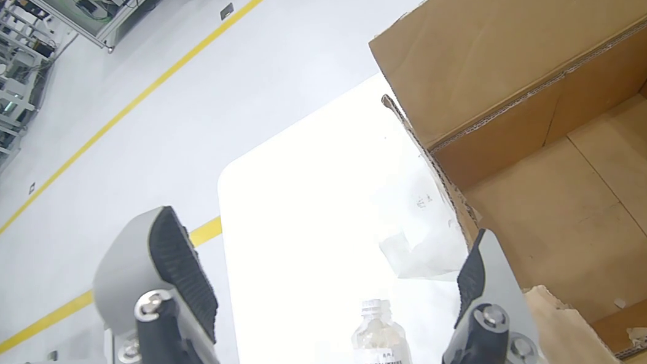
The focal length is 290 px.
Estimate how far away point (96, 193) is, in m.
2.190
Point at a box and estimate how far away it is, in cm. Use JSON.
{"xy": [564, 85], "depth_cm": 28.4}
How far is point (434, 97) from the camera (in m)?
0.286
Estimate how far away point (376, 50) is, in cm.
26.5
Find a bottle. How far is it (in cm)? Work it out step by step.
Position in the image: (381, 353)
Edges: (353, 353), (407, 345)
Apparent span = sqrt((407 - 353)^2 + (353 - 345)^2) = 55 px
Real span: about 8.2 cm
Depth = focal length * real span / apparent span = 290 * 8.2 / 55 = 43.2 cm
